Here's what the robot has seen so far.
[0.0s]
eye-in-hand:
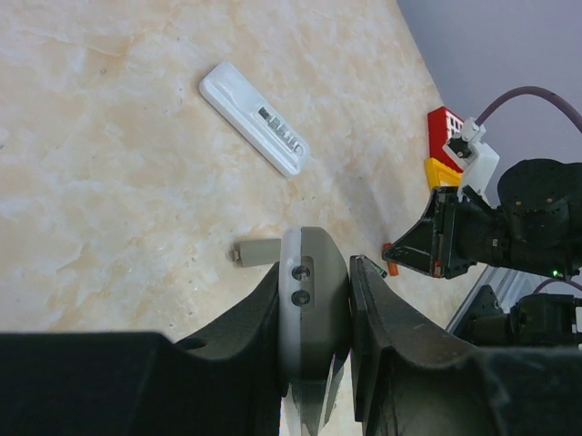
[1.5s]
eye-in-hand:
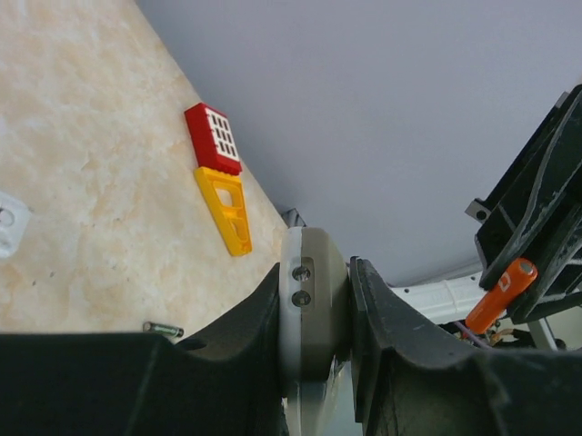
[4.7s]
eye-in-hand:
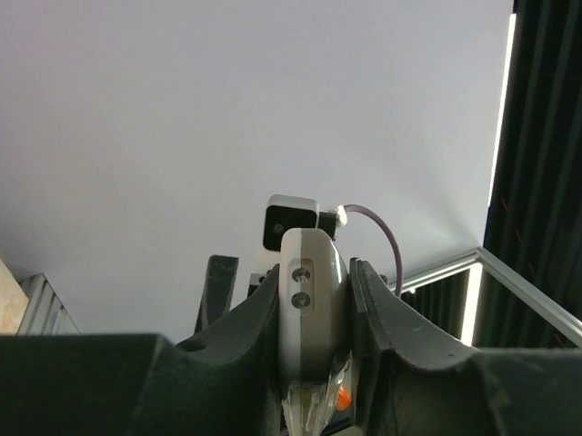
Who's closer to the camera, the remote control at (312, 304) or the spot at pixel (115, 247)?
the remote control at (312, 304)

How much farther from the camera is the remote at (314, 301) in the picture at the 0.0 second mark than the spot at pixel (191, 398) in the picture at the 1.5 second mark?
0.072 meters

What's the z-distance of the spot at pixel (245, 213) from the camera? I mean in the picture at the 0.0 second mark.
about 0.389 meters

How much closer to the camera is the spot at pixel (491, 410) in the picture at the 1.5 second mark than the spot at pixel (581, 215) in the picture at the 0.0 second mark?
0.260 meters

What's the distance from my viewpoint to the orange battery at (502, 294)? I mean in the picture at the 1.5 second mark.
about 0.159 meters

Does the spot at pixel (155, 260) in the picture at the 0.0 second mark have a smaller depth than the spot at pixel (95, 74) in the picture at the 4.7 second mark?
yes

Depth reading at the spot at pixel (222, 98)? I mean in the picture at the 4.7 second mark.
about 0.634 meters

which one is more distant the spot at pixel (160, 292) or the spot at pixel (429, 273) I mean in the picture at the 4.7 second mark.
the spot at pixel (429, 273)

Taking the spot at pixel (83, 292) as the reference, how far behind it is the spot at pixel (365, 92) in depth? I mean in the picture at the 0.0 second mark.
about 0.268 meters

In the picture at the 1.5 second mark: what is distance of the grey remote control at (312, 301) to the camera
about 0.109 meters

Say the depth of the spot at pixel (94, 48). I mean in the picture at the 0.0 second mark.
about 0.339 meters

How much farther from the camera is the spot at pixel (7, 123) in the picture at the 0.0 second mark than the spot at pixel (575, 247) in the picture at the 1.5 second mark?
0.125 meters

